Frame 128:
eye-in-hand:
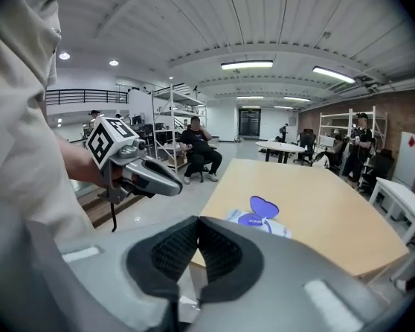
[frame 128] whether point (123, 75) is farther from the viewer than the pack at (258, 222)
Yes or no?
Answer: yes
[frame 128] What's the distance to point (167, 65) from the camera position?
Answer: 2.31 m
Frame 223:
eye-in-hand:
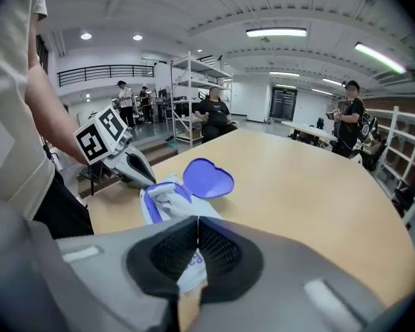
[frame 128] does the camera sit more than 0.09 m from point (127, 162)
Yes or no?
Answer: yes
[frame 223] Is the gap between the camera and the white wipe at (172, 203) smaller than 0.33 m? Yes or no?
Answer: yes
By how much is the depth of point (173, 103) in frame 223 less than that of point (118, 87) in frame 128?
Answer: 3.09 m
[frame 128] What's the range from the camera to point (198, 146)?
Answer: 2.23 m
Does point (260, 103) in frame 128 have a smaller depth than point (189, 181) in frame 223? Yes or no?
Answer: no
